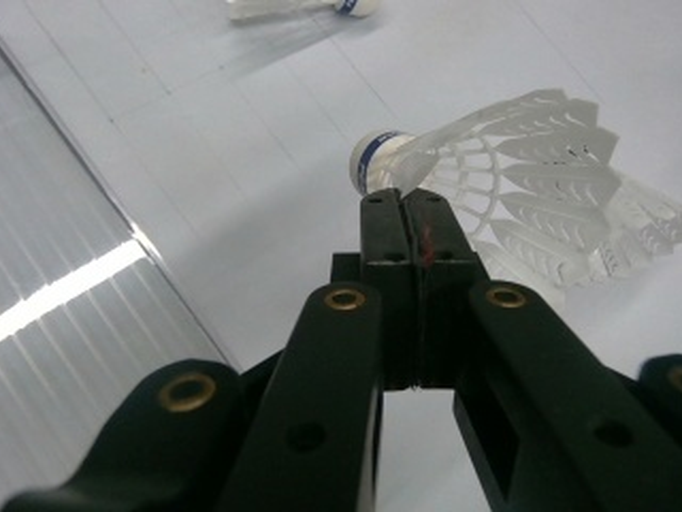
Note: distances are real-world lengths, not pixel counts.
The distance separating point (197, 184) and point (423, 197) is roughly 135 mm.
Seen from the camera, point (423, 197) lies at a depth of 126 mm.
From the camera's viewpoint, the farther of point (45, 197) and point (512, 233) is point (45, 197).
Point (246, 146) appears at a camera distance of 234 mm.
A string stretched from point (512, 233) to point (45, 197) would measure 200 mm.
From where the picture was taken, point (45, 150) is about 221 mm away.
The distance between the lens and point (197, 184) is 225 mm.
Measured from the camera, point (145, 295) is 209 mm away.
